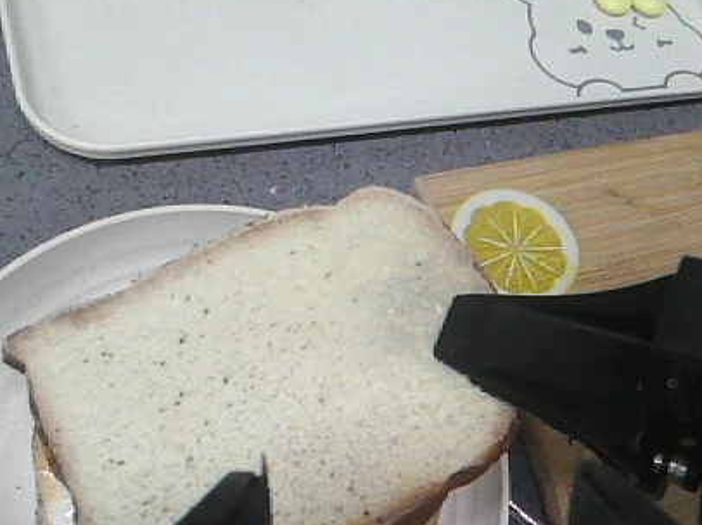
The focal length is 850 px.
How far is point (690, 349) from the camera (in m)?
0.169
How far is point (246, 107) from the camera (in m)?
0.382
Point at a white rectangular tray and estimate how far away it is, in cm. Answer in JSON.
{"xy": [147, 50], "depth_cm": 38.4}
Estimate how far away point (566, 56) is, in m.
0.453
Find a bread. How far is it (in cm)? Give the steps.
Position in the image: (279, 346)
Endpoints: (67, 490), (430, 350)
Apparent span = sqrt((430 - 67)^2 + (490 - 350)^2) = 389 px
Physical span ≈ 10.4 cm
Distance from the camera = focal length * physical span / apparent span = 850 * 10.4 / 389 = 22.7 cm
